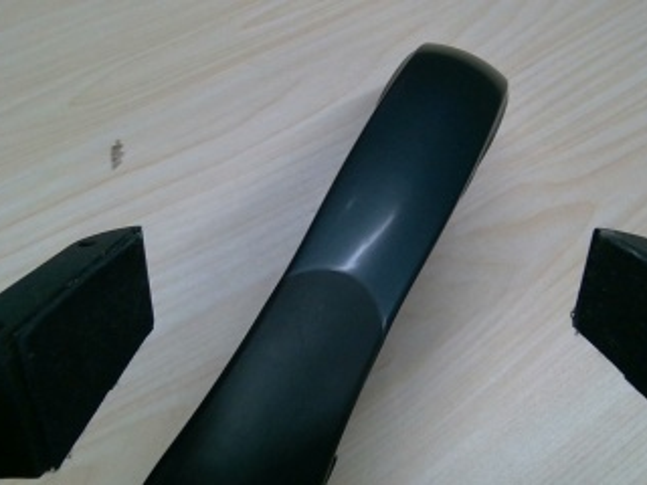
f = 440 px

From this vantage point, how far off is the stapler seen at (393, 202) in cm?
11.5
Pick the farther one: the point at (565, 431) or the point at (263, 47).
point at (263, 47)
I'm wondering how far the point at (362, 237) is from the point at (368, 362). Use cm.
3.1
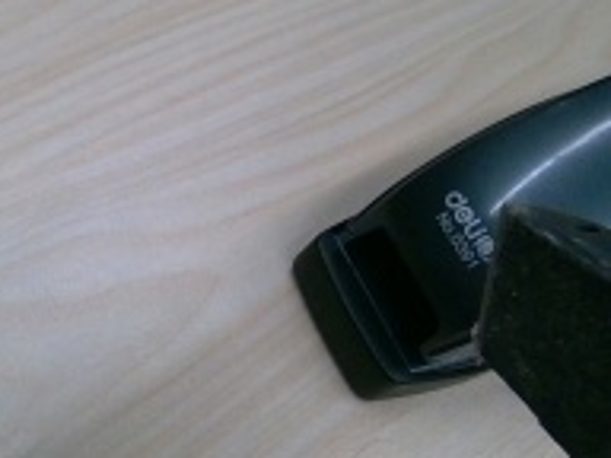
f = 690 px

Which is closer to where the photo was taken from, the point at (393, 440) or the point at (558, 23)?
point at (393, 440)
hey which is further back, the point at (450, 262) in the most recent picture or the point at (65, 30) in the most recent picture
point at (65, 30) in the most recent picture
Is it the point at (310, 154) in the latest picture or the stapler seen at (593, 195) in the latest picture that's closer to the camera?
stapler seen at (593, 195) in the latest picture
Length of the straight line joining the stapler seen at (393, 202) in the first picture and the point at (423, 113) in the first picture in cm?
3.3
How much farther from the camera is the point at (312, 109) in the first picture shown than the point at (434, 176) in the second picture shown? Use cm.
5.0
